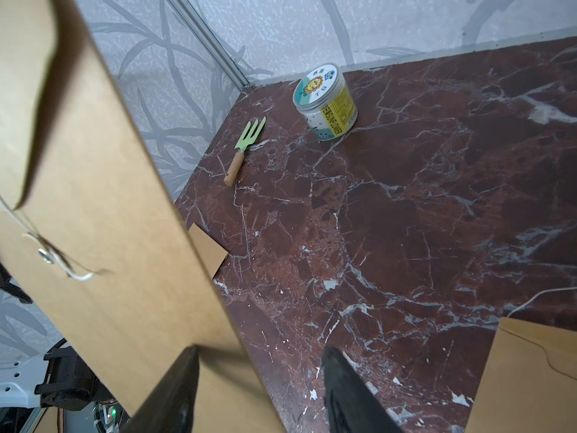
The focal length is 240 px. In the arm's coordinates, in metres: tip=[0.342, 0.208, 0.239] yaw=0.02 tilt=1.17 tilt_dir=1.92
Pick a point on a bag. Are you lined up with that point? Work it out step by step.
Bag: at (70, 188)
Where the gripper would land if lowered straight down: (259, 356)
Offset right in the picture ≈ -0.021 m
Offset up in the picture ≈ 0.039 m
Picture right, in the arm's axes = (cos(yaw), sin(yaw)) = (cos(0.02), sin(0.02)) = (1.000, 0.020)
Picture up, in the arm's axes = (-sin(yaw), cos(yaw)) = (-0.020, 1.000)
Move = offset right × picture right + offset up × picture up = -0.021 × (1.000, 0.020) + 0.039 × (-0.020, 1.000) = (-0.022, 0.039) m
Target = tip + move = (0.342, 0.208) + (-0.022, 0.039) = (0.320, 0.247) m
Distance to move = √((-0.022)² + 0.039²) = 0.045 m
Lined up (within 0.02 m)? 0.045 ≥ 0.02, so no
